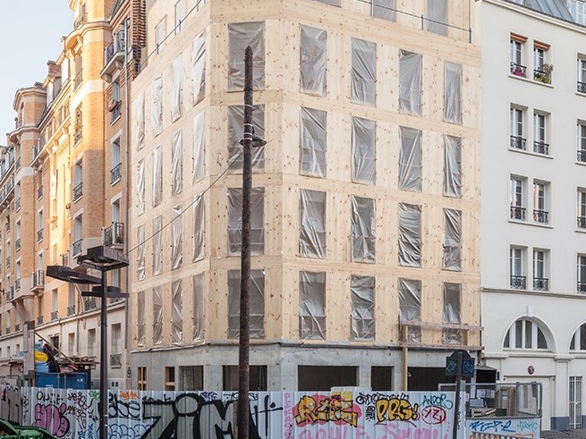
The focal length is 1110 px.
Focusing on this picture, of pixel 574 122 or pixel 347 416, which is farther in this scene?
pixel 574 122

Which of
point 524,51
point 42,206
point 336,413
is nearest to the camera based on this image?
point 336,413

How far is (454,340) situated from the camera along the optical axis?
1585 inches

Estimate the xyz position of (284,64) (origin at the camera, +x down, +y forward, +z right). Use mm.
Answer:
(-5117, 36440, -267)

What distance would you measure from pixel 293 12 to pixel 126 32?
14.3 metres

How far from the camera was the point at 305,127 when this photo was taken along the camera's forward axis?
121ft

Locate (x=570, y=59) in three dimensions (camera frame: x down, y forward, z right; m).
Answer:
(-6.57, 45.22, 11.37)

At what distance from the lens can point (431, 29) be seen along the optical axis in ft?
133

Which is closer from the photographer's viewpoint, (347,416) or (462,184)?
(347,416)

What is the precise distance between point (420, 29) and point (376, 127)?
4226mm

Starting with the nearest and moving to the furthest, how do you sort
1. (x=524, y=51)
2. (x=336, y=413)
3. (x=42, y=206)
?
(x=336, y=413), (x=524, y=51), (x=42, y=206)

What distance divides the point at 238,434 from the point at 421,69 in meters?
21.7

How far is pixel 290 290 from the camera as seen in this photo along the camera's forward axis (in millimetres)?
36004

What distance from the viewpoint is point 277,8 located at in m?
36.3

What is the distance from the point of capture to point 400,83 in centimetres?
3941

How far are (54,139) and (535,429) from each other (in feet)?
127

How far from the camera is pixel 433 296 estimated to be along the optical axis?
131 ft

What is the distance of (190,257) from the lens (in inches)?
1535

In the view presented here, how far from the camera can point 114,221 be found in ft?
166

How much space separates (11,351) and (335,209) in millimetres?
48786

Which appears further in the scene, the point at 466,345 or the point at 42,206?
the point at 42,206

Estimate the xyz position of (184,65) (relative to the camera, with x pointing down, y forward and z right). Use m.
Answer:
(-5.60, 40.09, -3.94)

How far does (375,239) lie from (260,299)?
4.87 m
